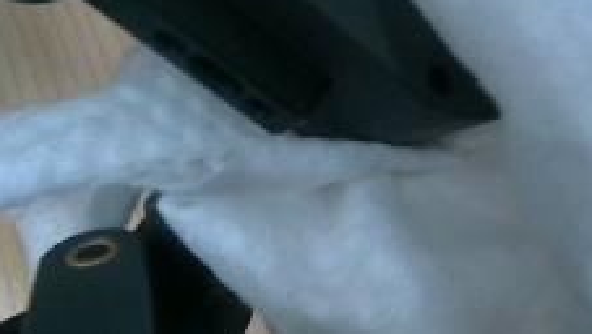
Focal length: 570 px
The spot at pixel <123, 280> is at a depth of 2.7 inches.
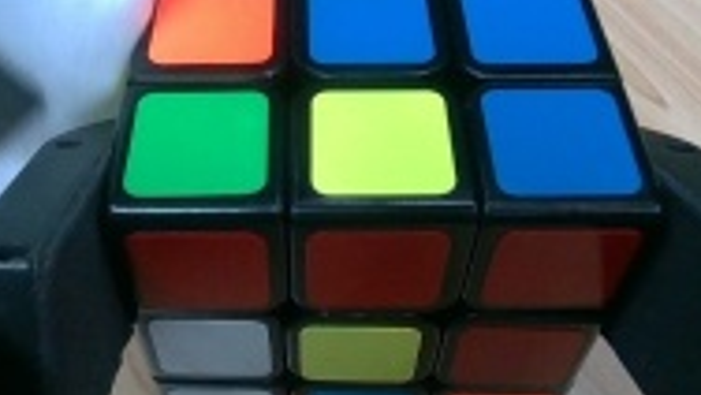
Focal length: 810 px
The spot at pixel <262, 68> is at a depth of 3.1 inches.
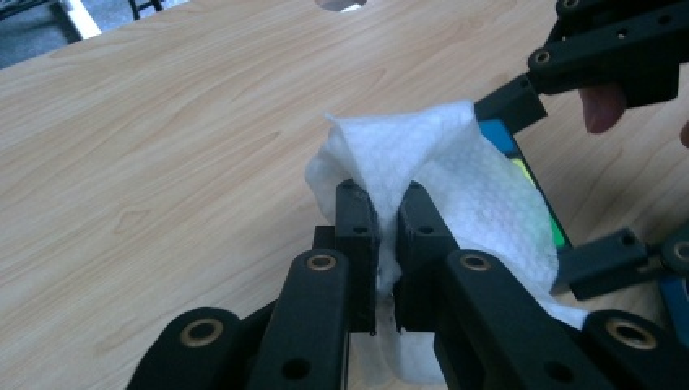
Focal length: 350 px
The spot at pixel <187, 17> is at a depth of 12.2 inches.
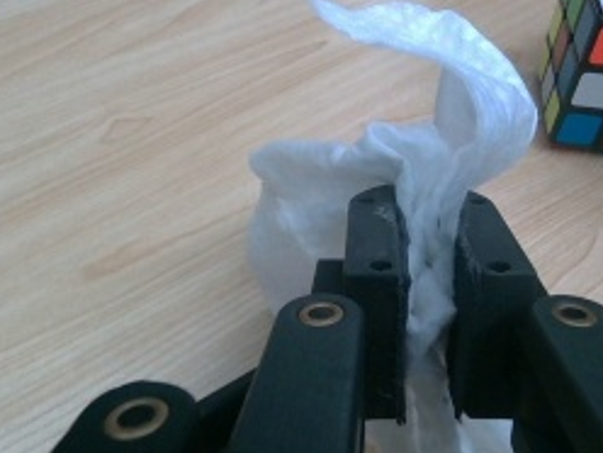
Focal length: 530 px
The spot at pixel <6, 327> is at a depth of 6.7 inches.
